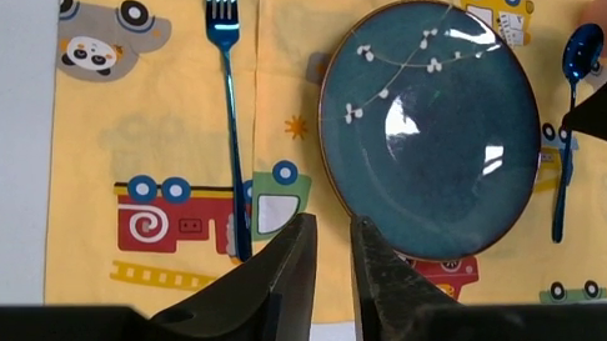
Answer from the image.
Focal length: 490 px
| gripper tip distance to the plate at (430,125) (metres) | 0.280 |
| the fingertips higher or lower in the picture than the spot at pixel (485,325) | higher |
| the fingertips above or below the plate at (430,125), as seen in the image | below |
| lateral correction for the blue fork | left |
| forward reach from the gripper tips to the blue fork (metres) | 0.223 |
